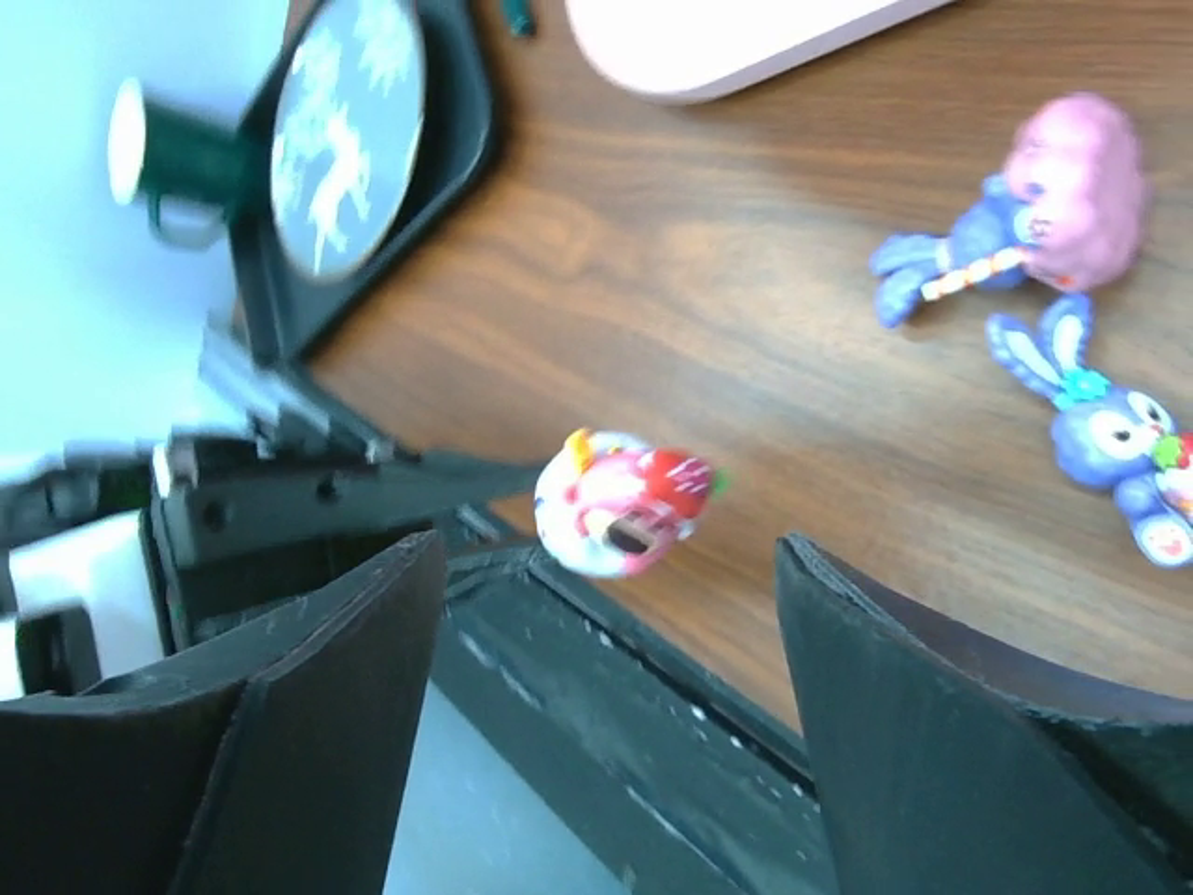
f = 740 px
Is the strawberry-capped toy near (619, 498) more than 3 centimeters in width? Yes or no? Yes.
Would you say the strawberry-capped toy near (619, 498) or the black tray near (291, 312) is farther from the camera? The black tray.
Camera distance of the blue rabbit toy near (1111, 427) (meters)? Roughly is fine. 0.22 meters.
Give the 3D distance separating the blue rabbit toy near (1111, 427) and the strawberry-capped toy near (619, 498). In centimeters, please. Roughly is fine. 16 centimeters.
